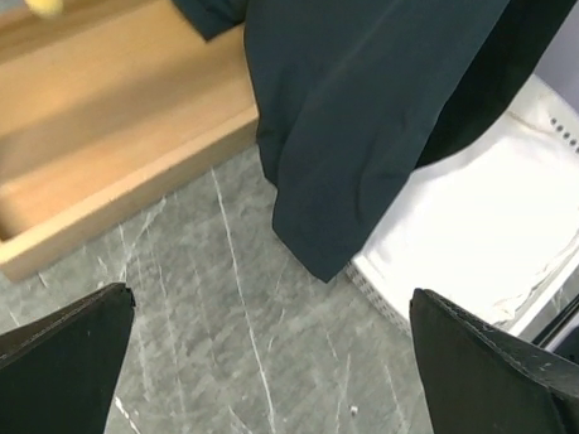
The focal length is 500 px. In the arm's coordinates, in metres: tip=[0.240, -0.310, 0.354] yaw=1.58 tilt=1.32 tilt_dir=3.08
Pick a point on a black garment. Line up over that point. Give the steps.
Black garment: pixel (370, 24)
Spot straight below the gripper: (189, 408)
Offset right in the picture ≈ 0.091 m
Offset up in the picture ≈ 0.252 m
Picture right, in the arm's axes = (cos(yaw), sin(yaw)) = (cos(1.58), sin(1.58)) = (-0.009, 1.000)
Picture up, in the arm's axes = (-sin(yaw), cos(yaw)) = (-1.000, -0.009)
Move = offset right * picture right + offset up * picture up = 0.091 * (-0.009, 1.000) + 0.252 * (-1.000, -0.009) = (-0.253, 0.089) m
Goal = tip + move = (0.240, -0.310) + (-0.253, 0.089) = (-0.013, -0.221) m
Length of the move = sqrt((-0.253)^2 + 0.089^2) = 0.268 m
Lined up already (within 0.02 m)? 0.268 >= 0.02, so no
